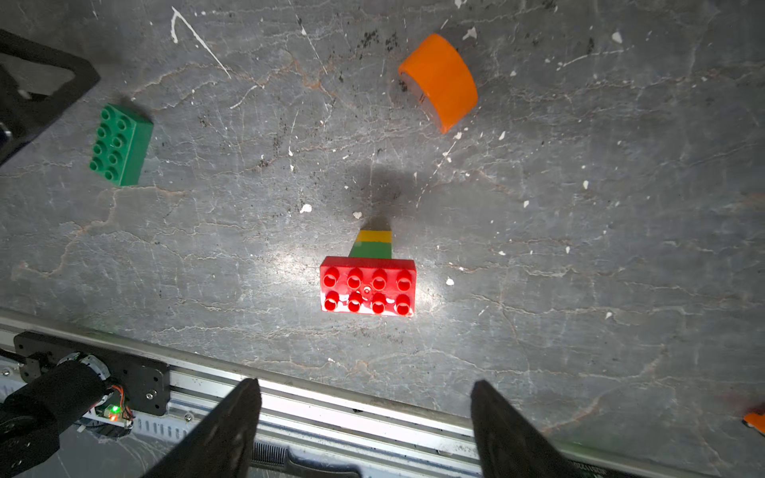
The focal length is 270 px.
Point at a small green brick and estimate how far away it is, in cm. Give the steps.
Pixel: (123, 133)
Edge pixels: (109, 180), (130, 110)
Apparent size = √((130 - 109)² + (180 - 110)²) = 73 px
Actual size ≈ 6.6 cm
Depth = focal length · actual size / apparent size = 270 · 6.6 / 73 = 24.4 cm
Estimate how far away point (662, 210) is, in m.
0.239
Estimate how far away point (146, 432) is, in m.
0.364
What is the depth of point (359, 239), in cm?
23.7
